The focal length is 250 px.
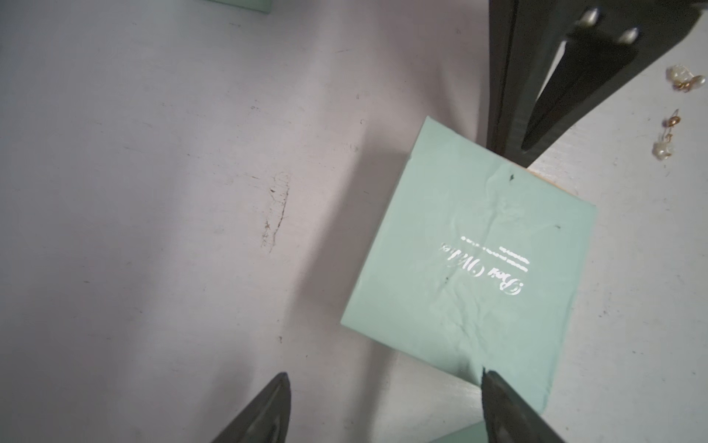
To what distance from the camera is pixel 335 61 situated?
5.63 inches

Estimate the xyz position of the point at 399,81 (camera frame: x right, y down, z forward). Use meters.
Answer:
(0.019, -0.083, 0.147)

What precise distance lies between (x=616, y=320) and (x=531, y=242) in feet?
0.35

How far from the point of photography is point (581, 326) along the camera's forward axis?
0.491 feet

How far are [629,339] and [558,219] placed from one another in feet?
0.37

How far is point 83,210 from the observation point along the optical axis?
4.82 inches

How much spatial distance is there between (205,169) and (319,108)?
0.07m

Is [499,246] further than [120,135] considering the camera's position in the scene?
No

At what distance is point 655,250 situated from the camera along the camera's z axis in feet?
0.53

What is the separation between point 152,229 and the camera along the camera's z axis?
0.412 ft

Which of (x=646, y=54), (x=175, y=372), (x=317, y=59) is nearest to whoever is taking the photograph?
(x=646, y=54)

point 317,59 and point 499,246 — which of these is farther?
point 317,59

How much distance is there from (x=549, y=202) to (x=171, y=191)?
0.603 feet

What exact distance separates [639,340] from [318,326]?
0.649 ft

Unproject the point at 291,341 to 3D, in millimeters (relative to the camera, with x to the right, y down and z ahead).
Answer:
(-39, 54, 128)

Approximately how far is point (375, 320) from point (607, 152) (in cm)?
18.5

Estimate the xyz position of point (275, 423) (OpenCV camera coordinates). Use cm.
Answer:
(-3.0, 5.9, 8.1)

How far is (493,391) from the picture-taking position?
0.258 feet

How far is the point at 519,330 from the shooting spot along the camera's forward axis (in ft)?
0.34

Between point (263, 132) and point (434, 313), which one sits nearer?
point (434, 313)

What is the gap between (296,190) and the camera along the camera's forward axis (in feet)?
0.44

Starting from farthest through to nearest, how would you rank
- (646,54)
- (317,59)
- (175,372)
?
(317,59) → (175,372) → (646,54)

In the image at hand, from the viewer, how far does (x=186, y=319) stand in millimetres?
124
